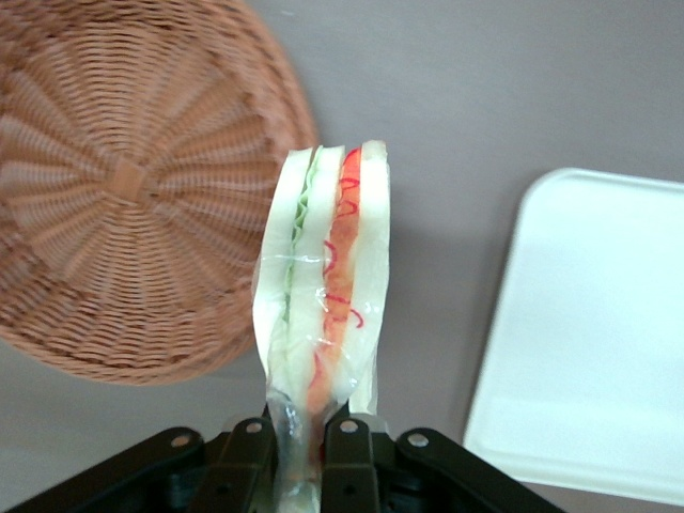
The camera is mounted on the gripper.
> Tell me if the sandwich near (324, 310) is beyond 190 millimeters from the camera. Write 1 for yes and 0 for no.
0
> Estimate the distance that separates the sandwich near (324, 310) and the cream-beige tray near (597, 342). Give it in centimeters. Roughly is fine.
The 3D distance between the sandwich near (324, 310) and the cream-beige tray near (597, 342) comes to 29 centimeters.
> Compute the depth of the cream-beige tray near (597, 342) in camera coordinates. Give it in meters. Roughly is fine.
The cream-beige tray near (597, 342) appears at a camera distance of 0.34 meters.
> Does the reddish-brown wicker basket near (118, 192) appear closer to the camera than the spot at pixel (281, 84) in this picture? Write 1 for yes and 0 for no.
0
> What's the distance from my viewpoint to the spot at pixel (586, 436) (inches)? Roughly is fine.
The spot at pixel (586, 436) appears at a camera distance of 14 inches.
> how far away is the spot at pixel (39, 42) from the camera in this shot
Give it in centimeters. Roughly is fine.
The range from the camera to the spot at pixel (39, 42) is 29 centimeters.
